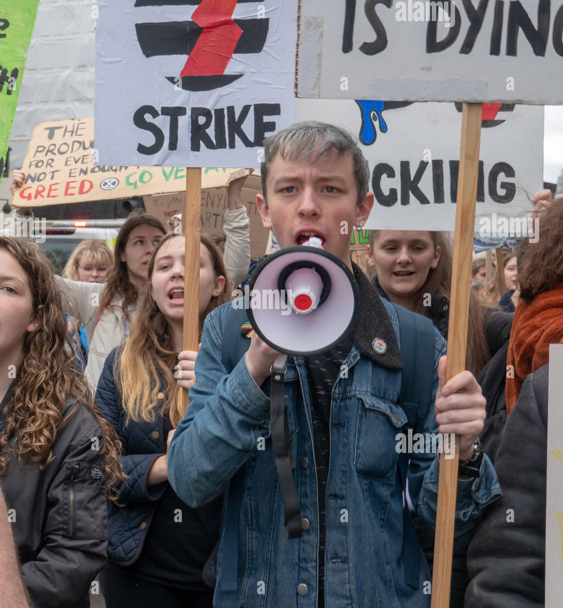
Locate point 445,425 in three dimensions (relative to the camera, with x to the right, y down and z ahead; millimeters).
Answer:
(360, 266, 1813)

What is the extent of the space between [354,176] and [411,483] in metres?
0.75

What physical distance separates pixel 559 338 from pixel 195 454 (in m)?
1.21

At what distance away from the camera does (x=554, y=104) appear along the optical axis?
6.73ft

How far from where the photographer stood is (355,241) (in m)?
5.20

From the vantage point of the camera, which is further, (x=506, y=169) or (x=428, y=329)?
(x=506, y=169)

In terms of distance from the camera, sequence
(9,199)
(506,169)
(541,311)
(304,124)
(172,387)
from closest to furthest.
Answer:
(304,124)
(541,311)
(172,387)
(506,169)
(9,199)

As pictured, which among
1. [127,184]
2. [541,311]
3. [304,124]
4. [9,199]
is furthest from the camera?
[9,199]

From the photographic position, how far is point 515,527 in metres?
1.66

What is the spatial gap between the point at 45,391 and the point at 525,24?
66.3 inches

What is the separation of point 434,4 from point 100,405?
1.81m

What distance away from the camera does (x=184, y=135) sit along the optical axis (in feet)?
8.94

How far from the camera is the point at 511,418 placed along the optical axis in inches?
67.7

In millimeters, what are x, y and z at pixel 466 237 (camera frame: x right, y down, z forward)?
(443, -159, 1995)

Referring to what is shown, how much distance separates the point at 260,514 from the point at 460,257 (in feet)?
2.51

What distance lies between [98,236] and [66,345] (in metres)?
9.15

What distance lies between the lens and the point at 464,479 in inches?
72.3

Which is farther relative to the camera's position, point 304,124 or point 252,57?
point 252,57

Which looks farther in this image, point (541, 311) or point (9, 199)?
point (9, 199)

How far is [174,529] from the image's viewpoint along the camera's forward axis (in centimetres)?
283

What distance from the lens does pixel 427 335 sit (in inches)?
79.2

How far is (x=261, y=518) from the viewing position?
185 cm

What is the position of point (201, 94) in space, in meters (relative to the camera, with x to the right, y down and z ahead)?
(-0.26, -0.68, 2.70)
